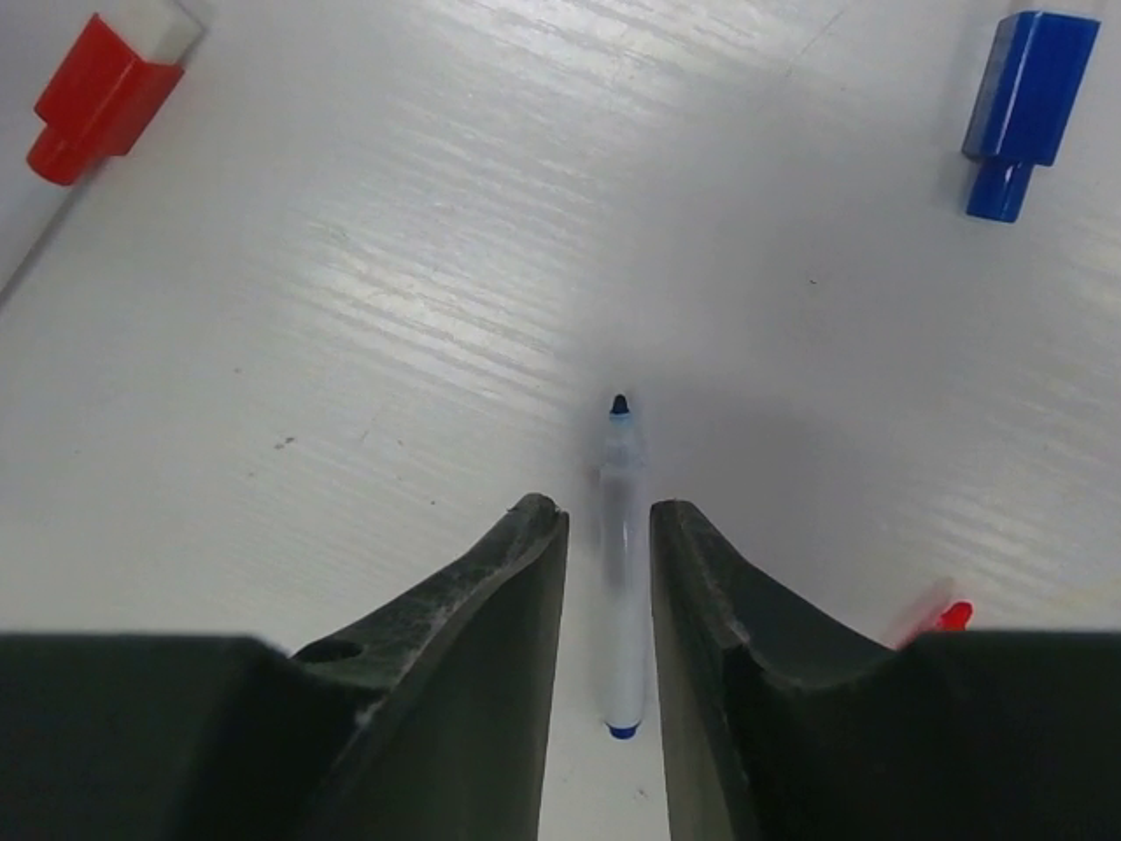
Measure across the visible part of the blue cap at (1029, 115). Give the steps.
Real span ~ 1.5 cm
Edges: (975, 97), (1065, 127)
Span in the image = sqrt((1065 - 975)**2 + (127 - 97)**2) = 95 px
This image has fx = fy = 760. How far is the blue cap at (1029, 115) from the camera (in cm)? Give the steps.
Distance = focal length * real span / span in the image = 760 * 1.5 / 95 = 12.0 cm
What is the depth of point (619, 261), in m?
0.15
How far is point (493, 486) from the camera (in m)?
0.17
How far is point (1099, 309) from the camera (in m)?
0.14
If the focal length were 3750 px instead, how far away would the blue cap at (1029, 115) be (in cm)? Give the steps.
Distance = focal length * real span / span in the image = 3750 * 1.5 / 95 = 59.2 cm
